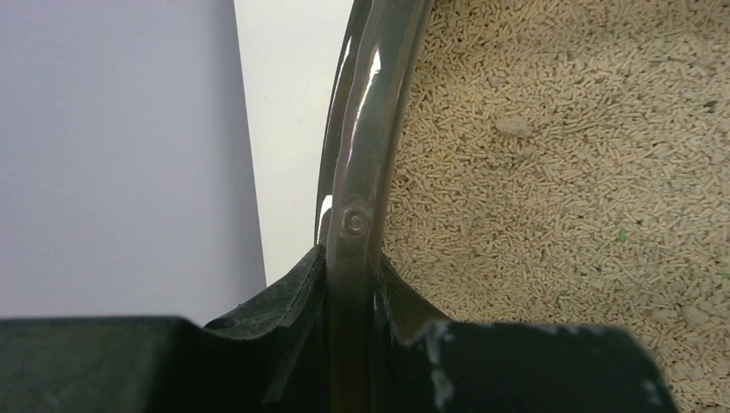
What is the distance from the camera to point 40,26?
390mm

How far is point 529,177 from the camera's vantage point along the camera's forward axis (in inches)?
6.49

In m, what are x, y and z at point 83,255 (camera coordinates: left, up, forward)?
(0.287, -0.046, 0.378)

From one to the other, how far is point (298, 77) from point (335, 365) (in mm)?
425

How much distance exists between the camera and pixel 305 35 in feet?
1.525

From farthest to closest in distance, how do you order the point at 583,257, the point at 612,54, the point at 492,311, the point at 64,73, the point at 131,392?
the point at 64,73, the point at 492,311, the point at 583,257, the point at 612,54, the point at 131,392

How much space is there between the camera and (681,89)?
14.2 centimetres

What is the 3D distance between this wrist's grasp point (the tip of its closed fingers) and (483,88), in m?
0.090

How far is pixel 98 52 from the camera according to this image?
0.429 metres

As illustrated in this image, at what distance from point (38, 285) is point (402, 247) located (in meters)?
0.367

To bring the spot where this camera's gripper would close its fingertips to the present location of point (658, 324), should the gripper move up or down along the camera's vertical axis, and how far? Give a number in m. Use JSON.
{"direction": "down", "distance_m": 0.035}

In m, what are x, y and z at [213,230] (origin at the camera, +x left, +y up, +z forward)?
(0.201, -0.025, 0.498)

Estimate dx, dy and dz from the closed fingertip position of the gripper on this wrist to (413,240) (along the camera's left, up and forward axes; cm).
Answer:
(-3.0, 0.3, 3.2)

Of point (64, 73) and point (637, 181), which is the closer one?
point (637, 181)

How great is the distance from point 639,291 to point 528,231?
0.054 m

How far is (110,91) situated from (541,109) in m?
0.472

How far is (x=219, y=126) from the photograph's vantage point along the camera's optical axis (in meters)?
0.540

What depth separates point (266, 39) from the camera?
1.688 ft

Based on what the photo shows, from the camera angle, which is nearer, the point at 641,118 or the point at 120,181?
the point at 641,118

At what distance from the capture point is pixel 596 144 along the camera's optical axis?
0.154m

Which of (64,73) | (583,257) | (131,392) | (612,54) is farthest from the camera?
(64,73)

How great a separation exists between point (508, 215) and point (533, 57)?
6.9 cm

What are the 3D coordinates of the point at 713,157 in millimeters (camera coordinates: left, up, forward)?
(-138, 21, 145)

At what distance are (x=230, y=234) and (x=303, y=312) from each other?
465 mm

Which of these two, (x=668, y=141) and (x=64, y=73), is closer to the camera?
(x=668, y=141)

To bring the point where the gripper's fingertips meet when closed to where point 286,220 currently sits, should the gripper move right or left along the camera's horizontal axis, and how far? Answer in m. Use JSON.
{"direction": "left", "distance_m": 0.092}

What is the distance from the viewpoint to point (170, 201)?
460 mm
